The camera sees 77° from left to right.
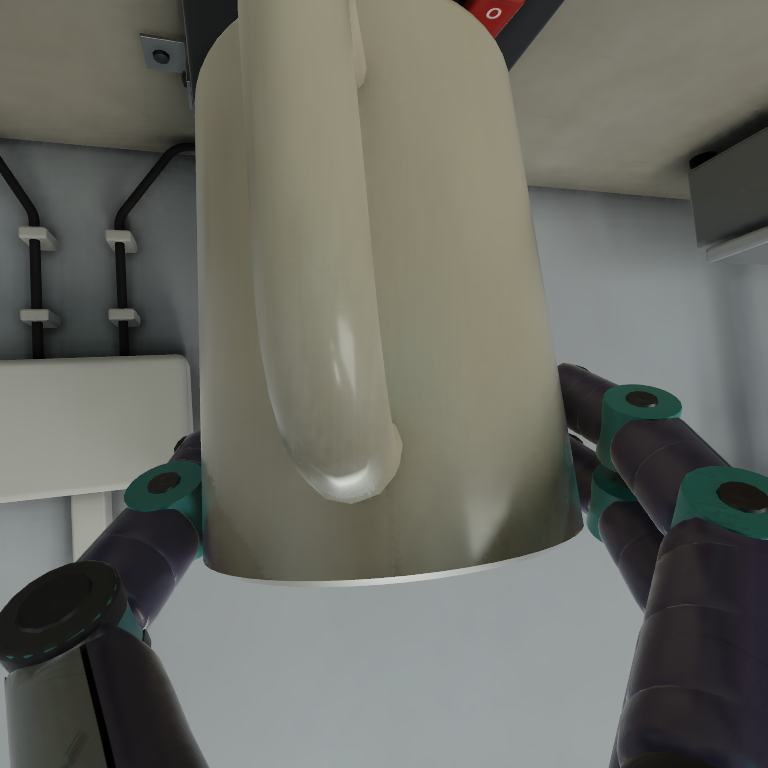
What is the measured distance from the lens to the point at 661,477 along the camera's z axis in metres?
0.076

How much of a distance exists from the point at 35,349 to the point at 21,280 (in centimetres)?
5.9

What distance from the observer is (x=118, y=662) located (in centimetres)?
6.3

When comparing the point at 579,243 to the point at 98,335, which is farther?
the point at 579,243

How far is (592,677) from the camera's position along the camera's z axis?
0.438m

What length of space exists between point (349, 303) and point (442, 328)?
0.039m

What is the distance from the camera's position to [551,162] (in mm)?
424

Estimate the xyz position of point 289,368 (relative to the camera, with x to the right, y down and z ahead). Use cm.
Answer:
(-0.8, -0.1, 3.9)

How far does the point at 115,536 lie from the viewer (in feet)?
0.275

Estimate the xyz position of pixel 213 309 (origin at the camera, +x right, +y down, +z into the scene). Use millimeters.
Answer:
(-32, -14, 89)

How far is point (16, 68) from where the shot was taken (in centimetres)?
27.0

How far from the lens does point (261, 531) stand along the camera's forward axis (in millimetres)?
75

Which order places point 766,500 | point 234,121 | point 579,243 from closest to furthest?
point 766,500 < point 234,121 < point 579,243

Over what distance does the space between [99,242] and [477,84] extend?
0.342m

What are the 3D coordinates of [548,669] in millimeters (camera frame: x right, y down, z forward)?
(146, 254, 425)

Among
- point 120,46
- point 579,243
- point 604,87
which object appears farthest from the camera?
point 579,243

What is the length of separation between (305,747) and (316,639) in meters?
0.076

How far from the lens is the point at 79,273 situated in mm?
339

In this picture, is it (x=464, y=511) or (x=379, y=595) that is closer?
(x=464, y=511)

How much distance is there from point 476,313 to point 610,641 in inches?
19.26

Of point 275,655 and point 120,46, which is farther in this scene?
point 275,655

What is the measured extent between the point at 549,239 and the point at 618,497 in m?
0.426

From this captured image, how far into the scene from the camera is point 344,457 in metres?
0.043
